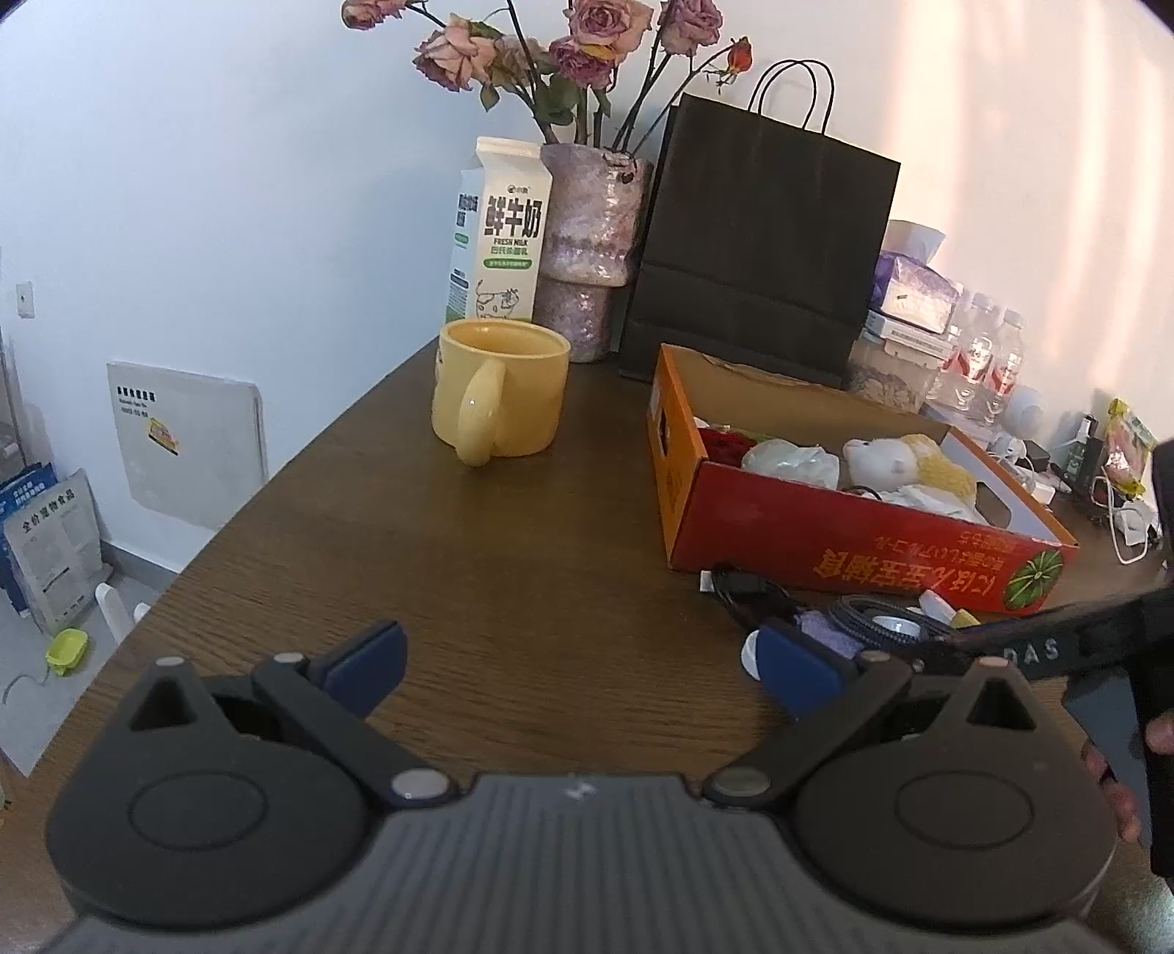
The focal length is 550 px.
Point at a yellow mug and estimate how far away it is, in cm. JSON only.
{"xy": [499, 369], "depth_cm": 34.0}
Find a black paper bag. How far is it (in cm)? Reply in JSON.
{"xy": [768, 216], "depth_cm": 50.7}
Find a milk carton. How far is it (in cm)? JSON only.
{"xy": [503, 197], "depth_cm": 46.6}
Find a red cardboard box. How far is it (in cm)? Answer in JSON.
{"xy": [808, 538], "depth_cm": 29.0}
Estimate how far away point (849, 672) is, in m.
0.094
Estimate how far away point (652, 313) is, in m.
0.574
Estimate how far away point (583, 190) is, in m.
0.501
